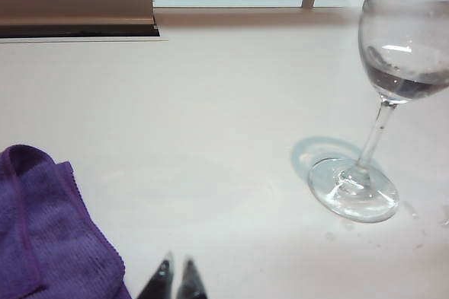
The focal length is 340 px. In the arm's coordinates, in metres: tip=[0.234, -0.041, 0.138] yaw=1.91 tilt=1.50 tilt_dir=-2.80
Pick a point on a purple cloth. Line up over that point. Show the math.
Purple cloth: at (26, 233)
Going straight down, the gripper lands: below the picture
Gap right in the picture ≈ -0.111 m
Gap up in the picture ≈ 0.094 m
Picture right, in the arm's axes = (cos(yaw), sin(yaw)) = (cos(1.91), sin(1.91)) = (-0.333, 0.943)
Picture up, in the arm's axes = (-sin(yaw), cos(yaw)) = (-0.943, -0.333)
Move = gap right × picture right + gap up × picture up = -0.111 × (-0.333, 0.943) + 0.094 × (-0.943, -0.333) = (-0.052, -0.136) m
Target = tip + move = (0.234, -0.041) + (-0.052, -0.136) = (0.182, -0.177) m
Length of the move = √((-0.052)² + (-0.136)²) = 0.146 m
Lined up before moving (within 0.02 m)? 0.146 ≥ 0.02, so no
